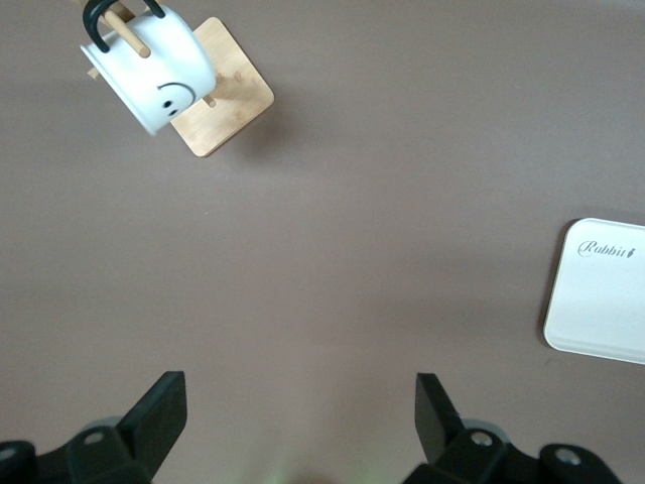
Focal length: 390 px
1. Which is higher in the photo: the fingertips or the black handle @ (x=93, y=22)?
the black handle @ (x=93, y=22)
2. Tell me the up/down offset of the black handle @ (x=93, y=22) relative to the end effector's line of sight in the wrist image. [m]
up 0.231 metres
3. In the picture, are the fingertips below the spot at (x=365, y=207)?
yes
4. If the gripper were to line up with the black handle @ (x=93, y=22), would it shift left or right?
left
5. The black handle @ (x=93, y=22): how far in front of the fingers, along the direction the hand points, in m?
0.174 metres
